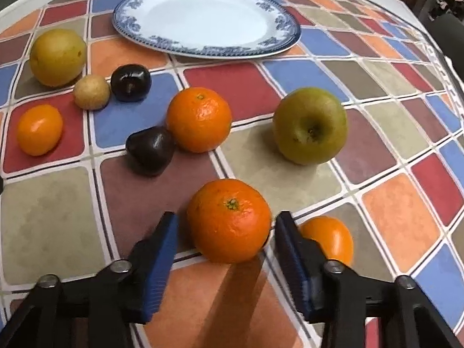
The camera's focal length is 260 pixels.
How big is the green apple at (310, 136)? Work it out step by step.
Real size: about 4.7 cm
Opposite edges: (307, 87), (313, 164)
Size in the image = sqrt((313 - 307)^2 + (164 - 87)^2) = 77 px
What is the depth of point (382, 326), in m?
0.055
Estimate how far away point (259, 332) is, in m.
0.103
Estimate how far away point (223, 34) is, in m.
0.253
